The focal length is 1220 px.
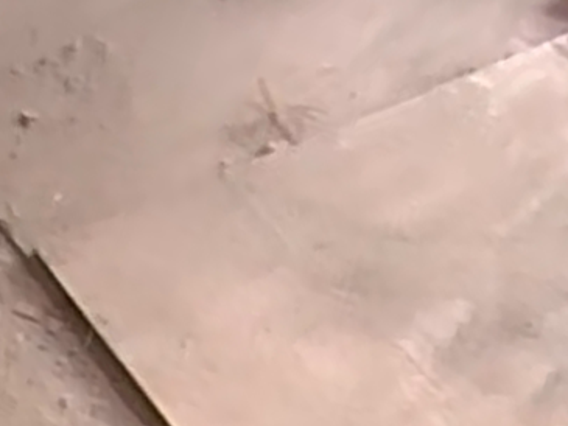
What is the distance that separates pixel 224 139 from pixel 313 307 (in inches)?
13.66

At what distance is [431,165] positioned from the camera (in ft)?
5.86

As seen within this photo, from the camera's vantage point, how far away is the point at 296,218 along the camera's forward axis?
1714 millimetres

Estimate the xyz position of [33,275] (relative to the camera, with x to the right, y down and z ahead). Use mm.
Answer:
(-330, 83, 1588)

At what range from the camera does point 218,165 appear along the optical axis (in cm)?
176.0

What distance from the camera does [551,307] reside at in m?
1.64

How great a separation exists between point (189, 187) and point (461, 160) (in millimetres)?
387

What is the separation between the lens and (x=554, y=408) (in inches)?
58.84

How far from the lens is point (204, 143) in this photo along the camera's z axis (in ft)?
5.93

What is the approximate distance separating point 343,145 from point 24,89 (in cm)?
51.6

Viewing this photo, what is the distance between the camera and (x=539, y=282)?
65.17 inches

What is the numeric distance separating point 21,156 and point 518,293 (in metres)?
0.73

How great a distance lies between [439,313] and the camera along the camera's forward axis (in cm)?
161.3

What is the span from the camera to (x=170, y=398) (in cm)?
145.2

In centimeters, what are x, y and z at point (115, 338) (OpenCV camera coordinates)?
(-20.9, 15.6, 151.0)

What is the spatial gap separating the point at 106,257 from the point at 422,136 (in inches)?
20.19

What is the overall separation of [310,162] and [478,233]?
256 mm

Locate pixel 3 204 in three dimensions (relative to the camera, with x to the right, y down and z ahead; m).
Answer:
(-0.390, -0.013, 1.673)
